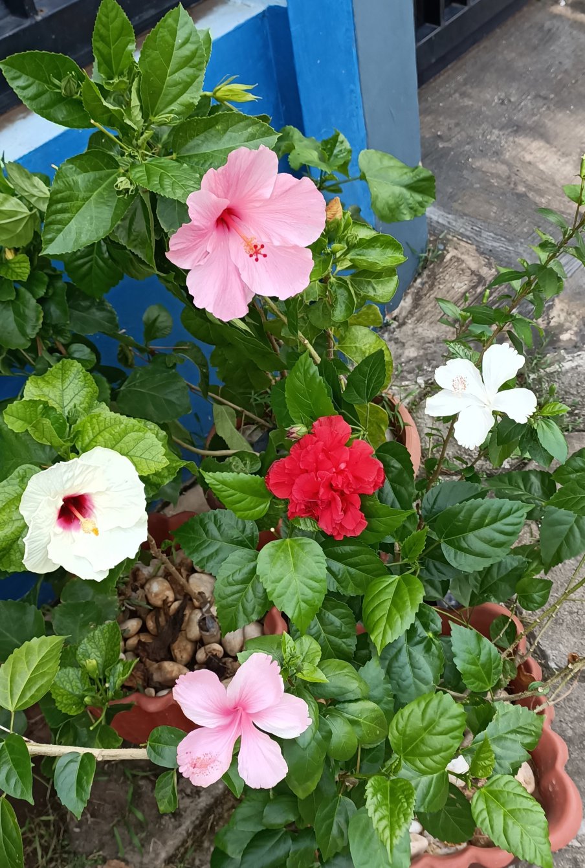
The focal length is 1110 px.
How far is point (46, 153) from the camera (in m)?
1.177
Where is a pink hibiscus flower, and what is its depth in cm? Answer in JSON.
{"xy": [248, 233], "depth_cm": 90.9}
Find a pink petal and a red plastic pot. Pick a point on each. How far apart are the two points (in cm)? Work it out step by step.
Pink petal: pixel (219, 282), depth ≈ 91.3 cm
Red plastic pot: pixel (165, 705), depth ≈ 118.8 cm
Difference in the image plane ≈ 42.2 cm
Depth difference = 118.8 - 91.3 = 27.5 cm
Distance = √(difference in the image plane² + depth difference²) = √(42.2² + 27.5²) = 50.4 cm
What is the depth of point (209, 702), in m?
0.884
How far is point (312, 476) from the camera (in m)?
0.886
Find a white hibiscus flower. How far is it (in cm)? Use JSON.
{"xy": [83, 516], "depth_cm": 84.5}
